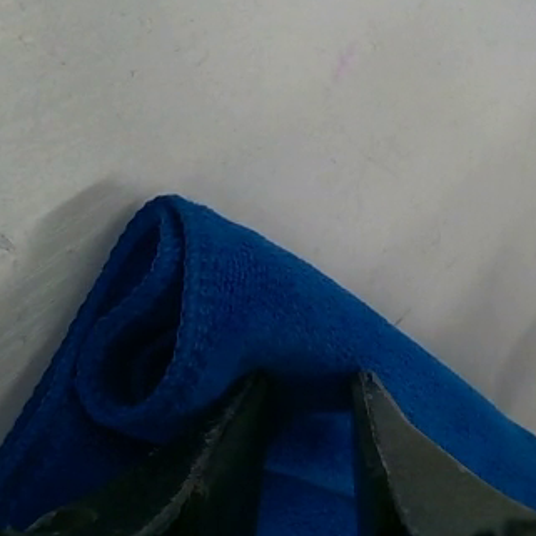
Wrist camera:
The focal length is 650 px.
the blue towel at pixel (194, 306) side relative to gripper (left/right) ... left
depth at the blue towel at pixel (194, 306) (inches) ... 4.9
